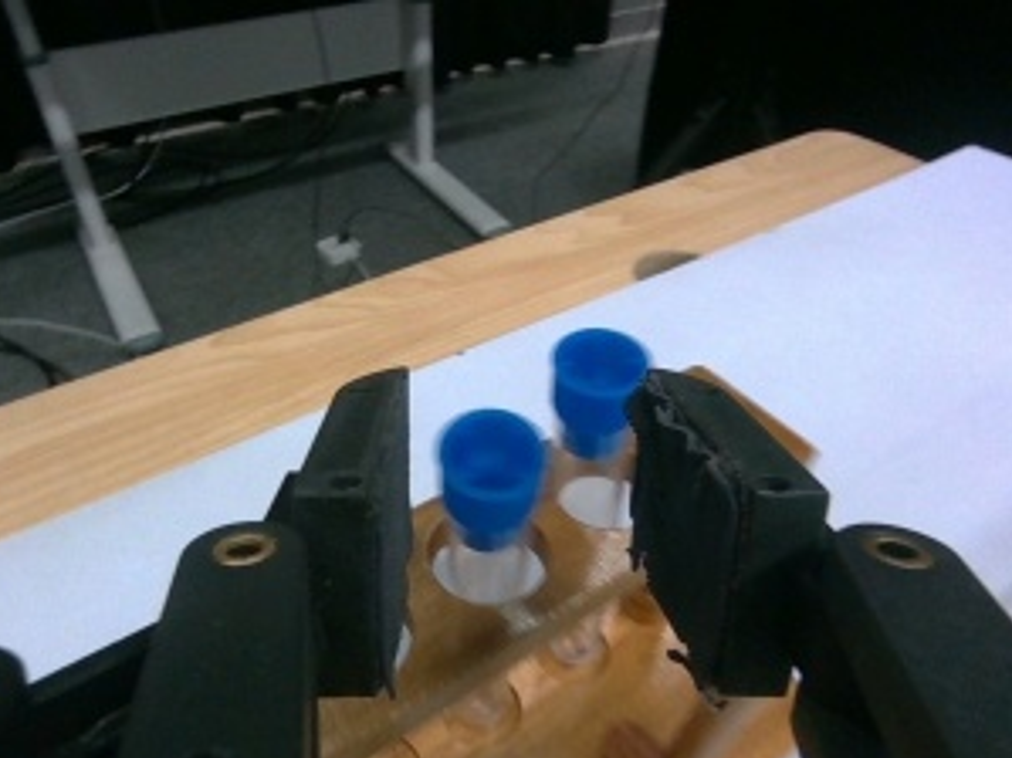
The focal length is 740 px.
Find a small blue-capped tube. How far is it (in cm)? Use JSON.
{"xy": [489, 566], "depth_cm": 12.0}
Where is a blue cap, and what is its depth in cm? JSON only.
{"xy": [489, 451], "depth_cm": 10.8}
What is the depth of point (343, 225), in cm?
160.4
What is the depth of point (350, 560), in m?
0.076
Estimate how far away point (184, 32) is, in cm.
137.6
